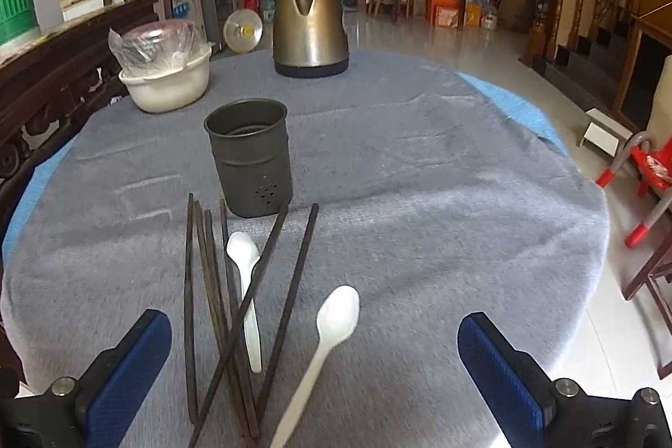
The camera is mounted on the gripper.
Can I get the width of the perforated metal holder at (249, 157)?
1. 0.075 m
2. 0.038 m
1
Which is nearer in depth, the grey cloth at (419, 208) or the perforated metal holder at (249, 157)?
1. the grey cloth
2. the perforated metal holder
2
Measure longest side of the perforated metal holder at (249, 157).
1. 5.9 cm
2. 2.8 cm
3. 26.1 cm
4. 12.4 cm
4
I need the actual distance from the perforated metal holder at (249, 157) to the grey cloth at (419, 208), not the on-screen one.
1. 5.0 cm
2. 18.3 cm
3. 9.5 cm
2
